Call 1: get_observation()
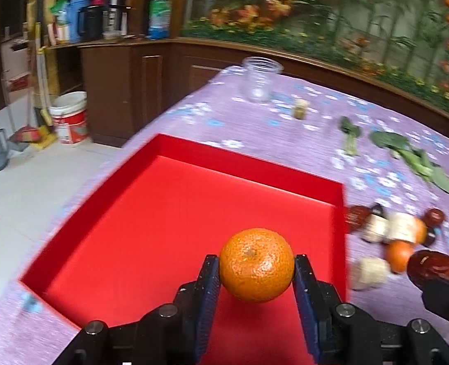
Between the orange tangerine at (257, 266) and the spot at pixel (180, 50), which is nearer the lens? the orange tangerine at (257, 266)
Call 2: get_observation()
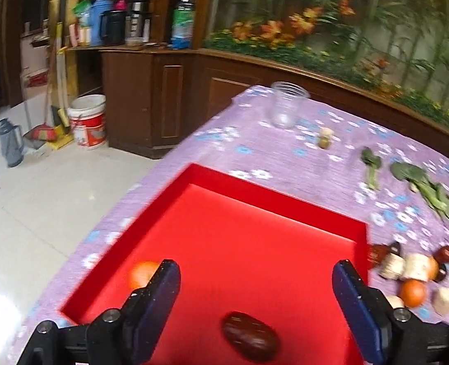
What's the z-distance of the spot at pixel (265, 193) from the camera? roughly 0.304 m
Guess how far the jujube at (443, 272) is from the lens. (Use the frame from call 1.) roughly 0.087 m
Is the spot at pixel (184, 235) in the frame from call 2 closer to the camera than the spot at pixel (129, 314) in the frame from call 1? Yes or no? no
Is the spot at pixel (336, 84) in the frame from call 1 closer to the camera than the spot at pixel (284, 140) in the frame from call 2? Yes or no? no
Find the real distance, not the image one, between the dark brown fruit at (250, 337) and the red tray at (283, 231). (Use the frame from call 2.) roughly 0.145 m
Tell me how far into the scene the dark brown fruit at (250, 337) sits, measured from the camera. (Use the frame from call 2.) roughly 0.163 m
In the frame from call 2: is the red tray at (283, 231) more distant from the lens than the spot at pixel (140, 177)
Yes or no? no
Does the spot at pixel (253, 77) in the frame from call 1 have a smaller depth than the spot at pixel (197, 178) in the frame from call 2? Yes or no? no
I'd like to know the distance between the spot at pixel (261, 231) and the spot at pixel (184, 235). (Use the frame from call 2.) roughly 0.088 m
